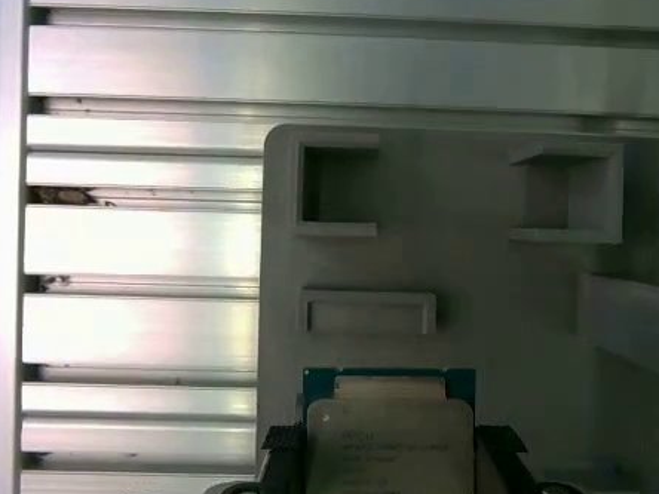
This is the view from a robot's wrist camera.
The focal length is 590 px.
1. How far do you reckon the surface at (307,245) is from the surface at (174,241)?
The distance is about 0.060 meters.
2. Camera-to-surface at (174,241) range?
About 0.265 meters from the camera.
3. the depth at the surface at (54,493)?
Roughly 0.273 meters.
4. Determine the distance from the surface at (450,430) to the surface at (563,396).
About 0.139 meters.
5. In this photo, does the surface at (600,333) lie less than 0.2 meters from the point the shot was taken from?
No
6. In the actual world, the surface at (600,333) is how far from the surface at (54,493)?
Around 0.251 meters.
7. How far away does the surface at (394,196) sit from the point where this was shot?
I'd estimate 0.256 meters.
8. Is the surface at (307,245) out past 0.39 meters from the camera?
No
